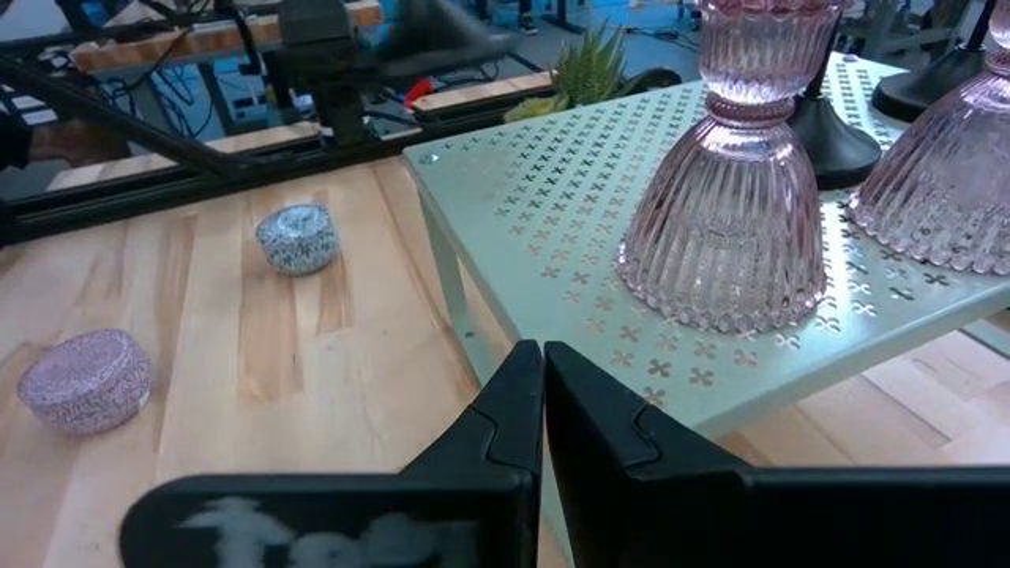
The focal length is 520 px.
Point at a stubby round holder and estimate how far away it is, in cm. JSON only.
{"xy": [86, 385], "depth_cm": 29.8}
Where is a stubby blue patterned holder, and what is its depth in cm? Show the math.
Position in the image: (295, 234)
Edge pixels: (265, 253), (331, 227)
Size in pixels = √((331 − 265)² + (253 − 227)²) = 71 px
Actual size ≈ 5.7 cm
Depth = focal length × actual size / size in pixels = 520 × 5.7 / 71 = 41.7 cm
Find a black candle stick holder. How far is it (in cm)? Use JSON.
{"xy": [906, 92], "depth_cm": 29.0}
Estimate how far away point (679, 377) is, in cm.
14.7
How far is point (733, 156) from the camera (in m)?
0.146
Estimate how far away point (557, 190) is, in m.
0.239
